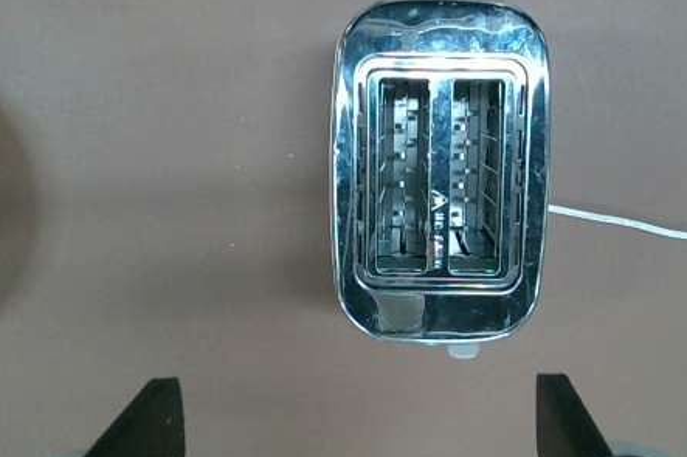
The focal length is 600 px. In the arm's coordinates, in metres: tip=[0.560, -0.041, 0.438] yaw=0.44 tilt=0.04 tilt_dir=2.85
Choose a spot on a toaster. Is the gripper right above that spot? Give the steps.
Toaster: at (441, 189)
Going straight down, the gripper lands at: (392, 213)
Offset right in the picture ≈ 0.036 m
Offset up in the picture ≈ 0.020 m
Picture right, in the arm's axes = (cos(yaw), sin(yaw)) = (cos(0.44), sin(0.44)) = (0.905, 0.426)
Picture up, in the arm's axes = (-sin(yaw), cos(yaw)) = (-0.426, 0.905)
Move = offset right * picture right + offset up * picture up = 0.036 * (0.905, 0.426) + 0.020 * (-0.426, 0.905) = (0.024, 0.033) m
Target = tip + move = (0.560, -0.041) + (0.024, 0.033) = (0.584, -0.008) m
Distance to move = sqrt(0.024^2 + 0.033^2) = 0.041 m
Lined up (within 0.02 m)? 0.041 >= 0.02, so no
